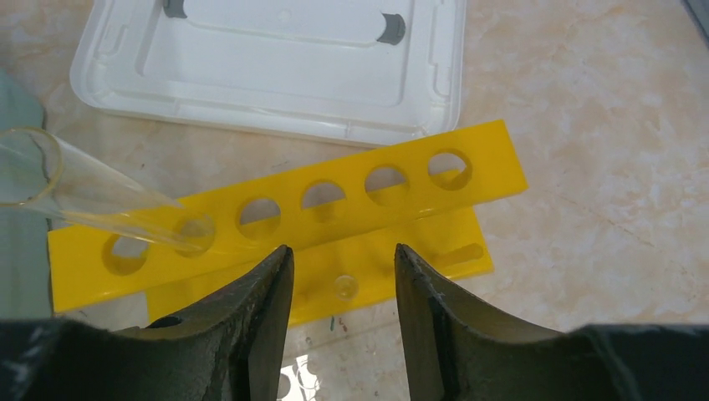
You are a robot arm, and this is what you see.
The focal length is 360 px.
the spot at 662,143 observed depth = 27.8 cm
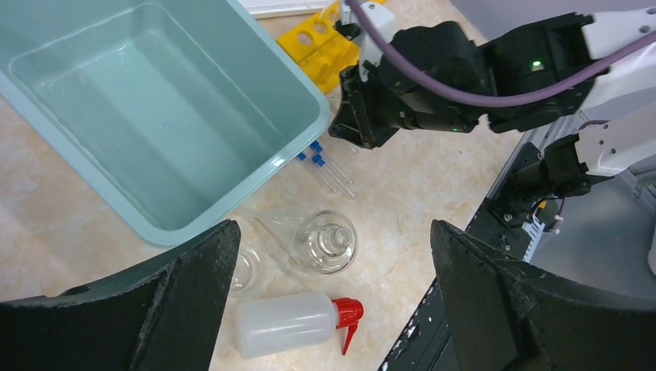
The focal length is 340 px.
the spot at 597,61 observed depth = 24.4 cm
